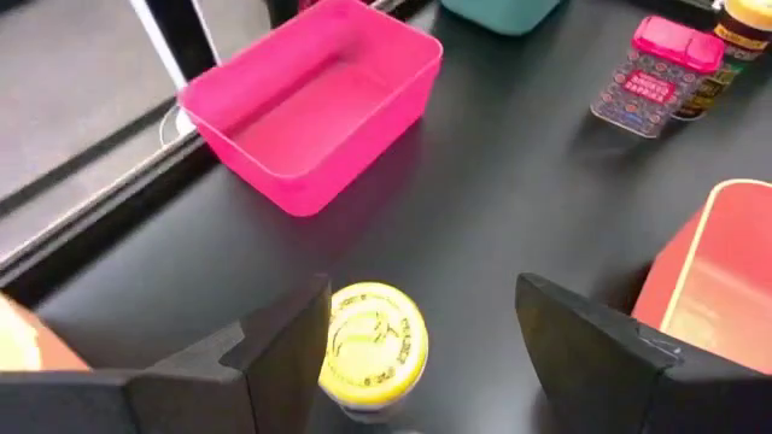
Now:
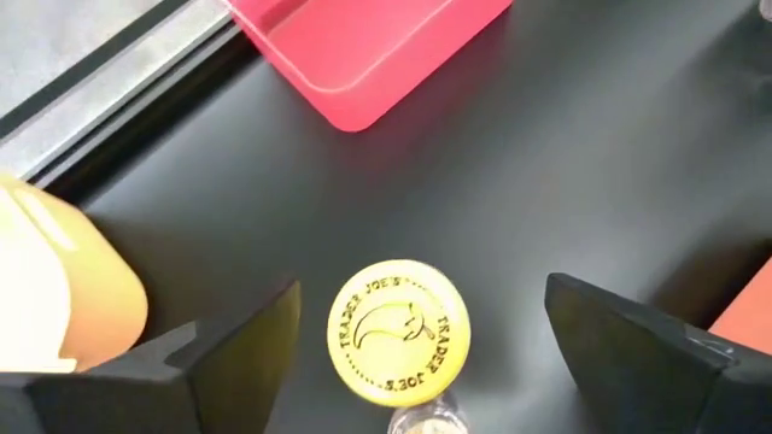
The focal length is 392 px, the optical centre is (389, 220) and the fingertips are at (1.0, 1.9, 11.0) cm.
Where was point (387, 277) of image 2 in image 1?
[355, 295]
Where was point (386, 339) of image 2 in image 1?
[359, 344]
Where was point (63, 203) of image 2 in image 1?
[21, 306]
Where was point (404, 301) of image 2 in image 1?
[371, 311]
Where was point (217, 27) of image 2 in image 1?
[179, 143]
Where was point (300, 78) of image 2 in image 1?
[262, 169]
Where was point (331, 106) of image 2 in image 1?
[288, 192]
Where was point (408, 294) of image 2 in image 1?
[374, 305]
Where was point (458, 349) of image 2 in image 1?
[420, 345]
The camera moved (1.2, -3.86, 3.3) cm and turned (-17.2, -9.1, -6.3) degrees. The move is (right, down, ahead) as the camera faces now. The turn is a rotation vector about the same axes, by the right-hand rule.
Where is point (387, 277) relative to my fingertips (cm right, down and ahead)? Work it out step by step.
In image 1: (355, 295)
Lens distortion: small
Without the rotation = (355, 295) rotated by (17.2, 9.1, 6.3) degrees = (416, 176)
Disparity in y = 176 - 277 = -101 px
Pixels from centre = 176 - 220 = -44 px
Depth = (focal length * move down - pixels from centre * move ahead) / disparity = (392 * (-3.86) - (-44) * 3.3) / (-101) = (-1513.12 - (-145.2)) / (-101) = -1367.92 / (-101) = 13.5 cm
Right of the camera = (x - centre x) * depth / focal length = (387 - 389) * 13.5 / 392 = -0.1 cm
Down from the camera = (y - centre y) * depth / focal length = (277 - 220) * 13.5 / 392 = 2.0 cm
From the fingertips = (right, down, depth) - fingertips = (-0.1, 2.0, 13.5) - (1.0, 1.9, 11.0) = (-1.1, 0.1, 2.5) cm
Would the fingertips close on that exact spot? no
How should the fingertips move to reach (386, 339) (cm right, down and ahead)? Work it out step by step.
In image 1: (359, 344)
Lens distortion: small
Without the rotation = (359, 344) rotated by (17.2, 9.1, 6.3) degrees = (415, 222)
Disparity in y = 222 - 339 = -117 px
Pixels from centre = 222 - 220 = 2 px
Depth = (focal length * move down - pixels from centre * move ahead) / disparity = (392 * (-3.86) - 2 * 3.3) / (-117) = (-1513.12 - 6.6) / (-117) = -1519.72 / (-117) = 13.0 cm
Right of the camera = (x - centre x) * depth / focal length = (386 - 389) * 13.0 / 392 = -0.1 cm
Down from the camera = (y - centre y) * depth / focal length = (339 - 220) * 13.0 / 392 = 3.9 cm
From the fingertips = (right, down, depth) - fingertips = (-0.1, 3.9, 13.0) - (1.0, 1.9, 11.0) = (-1.1, 2.0, 2.0) cm
Would the fingertips close on that exact spot? no
